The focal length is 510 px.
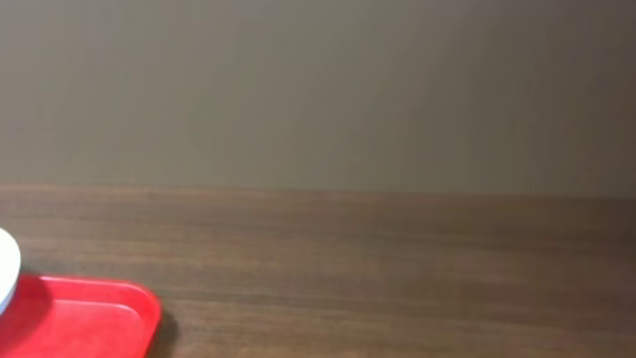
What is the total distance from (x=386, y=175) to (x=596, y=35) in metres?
0.261

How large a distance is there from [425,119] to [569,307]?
25.4cm

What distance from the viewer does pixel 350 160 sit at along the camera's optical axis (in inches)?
24.59

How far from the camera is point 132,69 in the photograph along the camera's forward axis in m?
0.564

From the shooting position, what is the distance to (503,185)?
64.9 centimetres

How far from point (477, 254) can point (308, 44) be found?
28.0 centimetres

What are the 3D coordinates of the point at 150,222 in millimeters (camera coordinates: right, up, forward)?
(-183, -47, 534)

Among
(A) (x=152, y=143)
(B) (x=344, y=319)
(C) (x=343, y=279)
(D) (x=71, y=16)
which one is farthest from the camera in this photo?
(A) (x=152, y=143)

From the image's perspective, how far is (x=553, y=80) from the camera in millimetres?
597

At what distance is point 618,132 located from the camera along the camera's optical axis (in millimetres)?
627

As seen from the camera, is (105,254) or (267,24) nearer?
(105,254)

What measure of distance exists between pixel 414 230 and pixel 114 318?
318 millimetres

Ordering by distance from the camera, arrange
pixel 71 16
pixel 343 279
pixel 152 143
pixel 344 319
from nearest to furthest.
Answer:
pixel 344 319
pixel 343 279
pixel 71 16
pixel 152 143

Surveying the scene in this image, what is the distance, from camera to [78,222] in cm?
52.3

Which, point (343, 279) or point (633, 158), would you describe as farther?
point (633, 158)

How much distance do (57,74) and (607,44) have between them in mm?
607

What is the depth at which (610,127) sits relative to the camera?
0.624m

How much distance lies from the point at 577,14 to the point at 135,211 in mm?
518

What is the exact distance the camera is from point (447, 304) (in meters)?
0.436

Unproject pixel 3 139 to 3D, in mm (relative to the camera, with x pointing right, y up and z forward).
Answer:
(-391, 50, 588)

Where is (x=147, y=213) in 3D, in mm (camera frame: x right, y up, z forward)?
(-193, -39, 553)

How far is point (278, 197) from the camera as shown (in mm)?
614

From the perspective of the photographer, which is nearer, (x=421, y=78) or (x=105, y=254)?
(x=105, y=254)
